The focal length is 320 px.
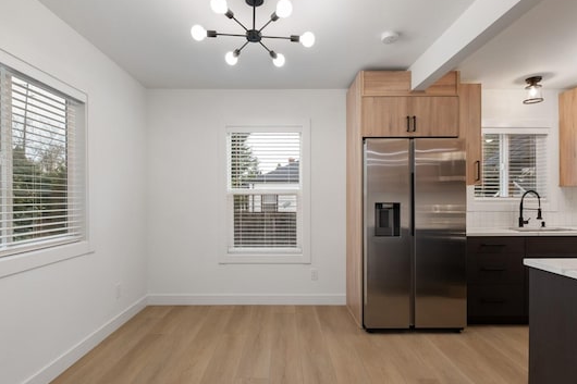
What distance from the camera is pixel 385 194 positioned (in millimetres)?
3010

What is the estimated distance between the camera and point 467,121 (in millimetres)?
3183

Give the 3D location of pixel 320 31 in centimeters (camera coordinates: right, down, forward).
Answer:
(24, -122, 246)

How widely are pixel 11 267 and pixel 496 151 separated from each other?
4.55 metres

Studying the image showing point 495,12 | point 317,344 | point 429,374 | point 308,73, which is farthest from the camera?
point 308,73

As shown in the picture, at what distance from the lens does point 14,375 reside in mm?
1867

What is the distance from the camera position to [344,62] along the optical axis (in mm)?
3008

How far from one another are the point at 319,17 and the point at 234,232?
2.44 metres

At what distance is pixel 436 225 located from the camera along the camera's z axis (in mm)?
2997

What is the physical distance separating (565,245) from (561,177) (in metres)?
0.98

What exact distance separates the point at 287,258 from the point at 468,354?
1932 mm

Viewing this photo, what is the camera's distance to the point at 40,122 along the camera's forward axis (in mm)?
2213

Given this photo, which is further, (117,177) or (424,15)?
(117,177)

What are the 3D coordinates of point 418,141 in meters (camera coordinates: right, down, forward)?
(1.21, -0.46, 3.01)

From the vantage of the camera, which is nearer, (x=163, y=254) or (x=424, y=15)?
(x=424, y=15)

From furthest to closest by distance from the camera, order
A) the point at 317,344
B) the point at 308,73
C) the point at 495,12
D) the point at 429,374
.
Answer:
the point at 308,73
the point at 317,344
the point at 429,374
the point at 495,12

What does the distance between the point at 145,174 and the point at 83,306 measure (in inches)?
63.7

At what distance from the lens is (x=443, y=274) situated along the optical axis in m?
3.00

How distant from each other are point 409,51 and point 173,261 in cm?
327

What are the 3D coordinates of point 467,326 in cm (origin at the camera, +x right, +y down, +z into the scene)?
(176, 133, 315)

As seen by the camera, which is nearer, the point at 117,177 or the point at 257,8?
the point at 257,8

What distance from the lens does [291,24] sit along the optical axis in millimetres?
2382

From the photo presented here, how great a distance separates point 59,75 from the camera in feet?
7.50
